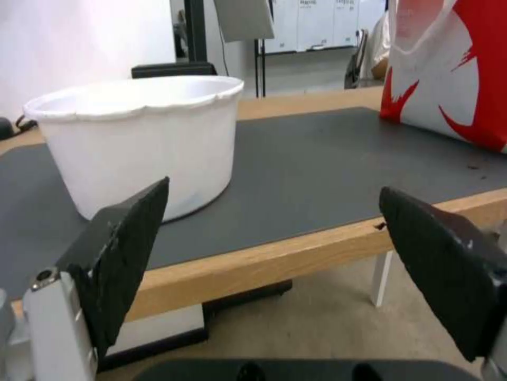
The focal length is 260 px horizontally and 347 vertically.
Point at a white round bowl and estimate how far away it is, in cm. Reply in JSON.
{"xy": [120, 135], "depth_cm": 21.9}
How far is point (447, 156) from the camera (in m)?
0.372
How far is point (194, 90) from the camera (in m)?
0.387
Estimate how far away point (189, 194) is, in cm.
27.4
